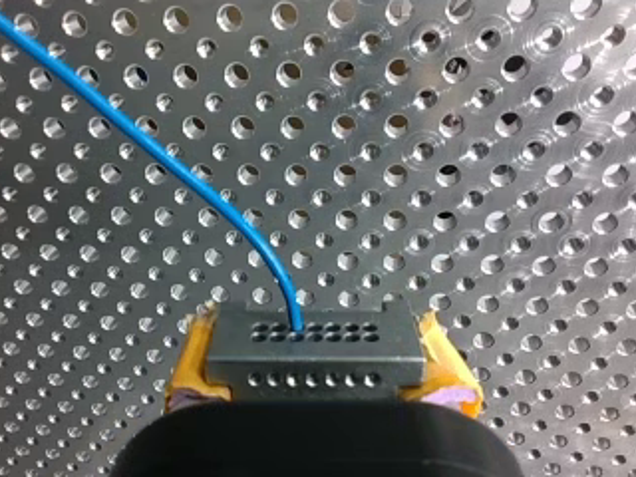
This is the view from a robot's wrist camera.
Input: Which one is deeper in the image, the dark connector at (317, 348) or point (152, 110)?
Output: point (152, 110)
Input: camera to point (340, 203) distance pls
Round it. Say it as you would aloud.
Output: twenty-five centimetres
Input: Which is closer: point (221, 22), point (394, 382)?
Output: point (394, 382)
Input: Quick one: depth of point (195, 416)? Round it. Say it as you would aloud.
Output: eight centimetres
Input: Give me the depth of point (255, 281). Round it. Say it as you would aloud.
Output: twenty-seven centimetres
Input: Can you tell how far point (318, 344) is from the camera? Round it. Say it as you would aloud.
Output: eleven centimetres
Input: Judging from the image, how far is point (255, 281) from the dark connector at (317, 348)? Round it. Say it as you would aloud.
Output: sixteen centimetres
